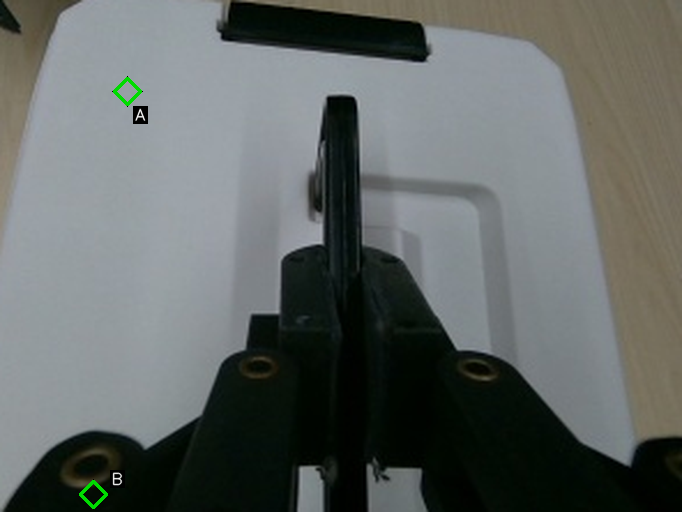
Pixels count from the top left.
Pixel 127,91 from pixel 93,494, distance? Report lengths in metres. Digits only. 0.12
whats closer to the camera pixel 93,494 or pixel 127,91 pixel 93,494
